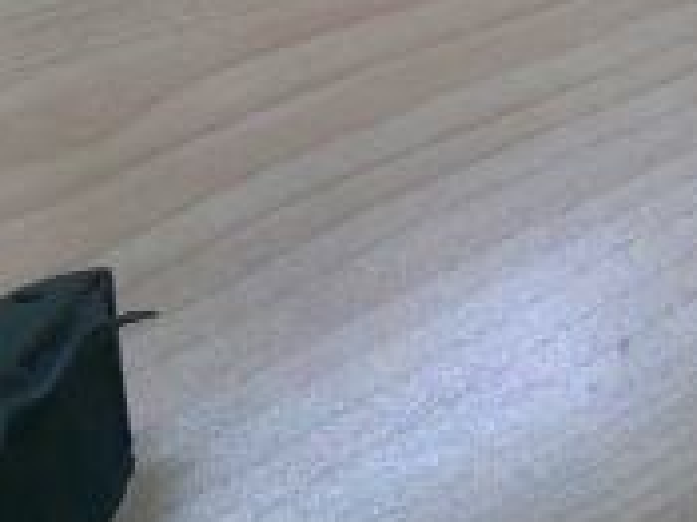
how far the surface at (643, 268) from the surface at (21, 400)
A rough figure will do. roughly 10 centimeters
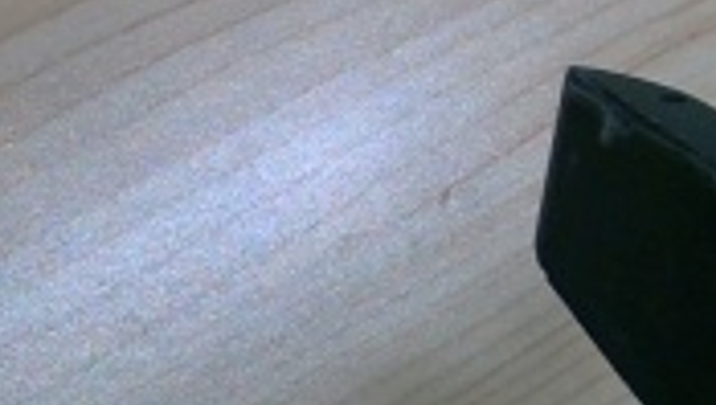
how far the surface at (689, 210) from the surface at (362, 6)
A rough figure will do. roughly 7 centimeters
